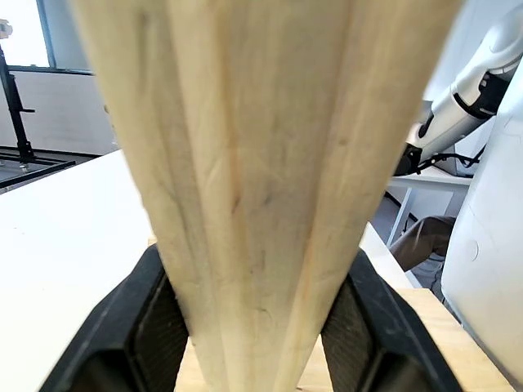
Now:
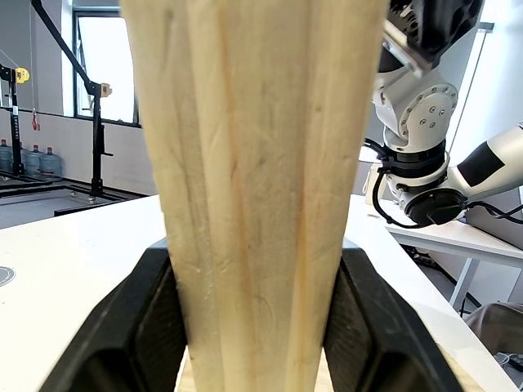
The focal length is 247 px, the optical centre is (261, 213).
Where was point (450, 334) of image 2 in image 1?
[378, 266]
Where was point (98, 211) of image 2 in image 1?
[22, 190]
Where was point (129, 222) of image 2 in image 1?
[60, 199]
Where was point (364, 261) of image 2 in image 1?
on the gripper
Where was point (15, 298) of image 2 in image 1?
out of view
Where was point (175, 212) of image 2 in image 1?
moved
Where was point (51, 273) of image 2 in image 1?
out of view
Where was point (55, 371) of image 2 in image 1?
on the gripper
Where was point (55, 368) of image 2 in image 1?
on the gripper
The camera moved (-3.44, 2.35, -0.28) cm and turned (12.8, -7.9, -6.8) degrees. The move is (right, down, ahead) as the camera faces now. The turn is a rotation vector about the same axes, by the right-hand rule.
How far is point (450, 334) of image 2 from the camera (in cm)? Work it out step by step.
Same point in image 1: (378, 266)
Lens distortion: small
With the camera's turn undone = (378, 266) rotated by (-12.8, 7.9, 6.8) degrees = (424, 354)
Parallax in x = 424 − 450 = -26 px
Pixels from centre = 424 − 261 = 163 px
Depth = (focal length × move right − pixels from centre × move ahead) / parallax = (247 × (-3.44) − 163 × (-0.28)) / (-26) = (-849.68 − (-45.64)) / (-26) = -804.04 / (-26) = 30.9 cm
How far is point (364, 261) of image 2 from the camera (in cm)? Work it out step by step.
Same point in image 1: it moves with the camera, so can't triangulate
Depth by eye ≈ 6.9 cm
